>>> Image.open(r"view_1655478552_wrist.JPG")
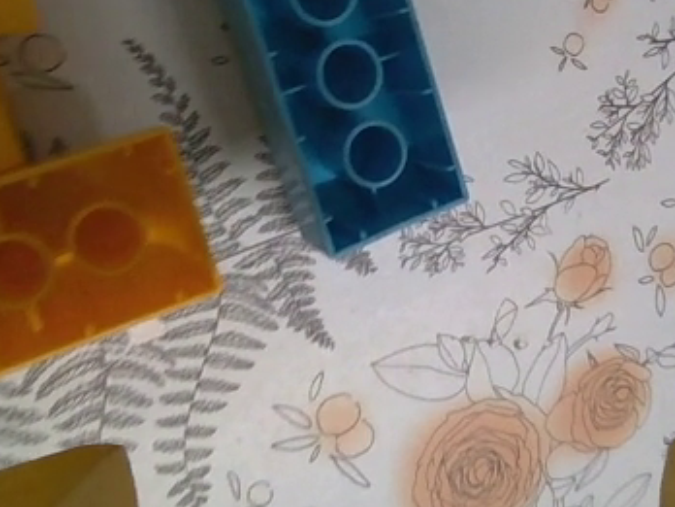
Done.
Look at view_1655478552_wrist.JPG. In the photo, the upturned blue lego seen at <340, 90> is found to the left of the gripper.
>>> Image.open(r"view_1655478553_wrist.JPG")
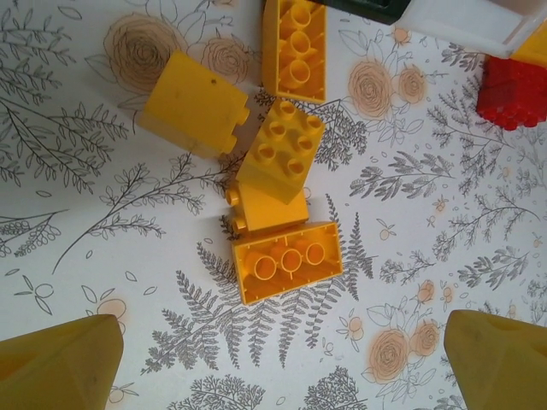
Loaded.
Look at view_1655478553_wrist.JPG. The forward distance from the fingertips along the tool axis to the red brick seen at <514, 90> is 0.209 m.
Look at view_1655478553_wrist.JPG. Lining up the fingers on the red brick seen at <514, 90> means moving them 0.187 m right and 0.040 m up.
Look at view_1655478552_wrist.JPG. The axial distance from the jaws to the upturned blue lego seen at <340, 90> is 0.072 m.
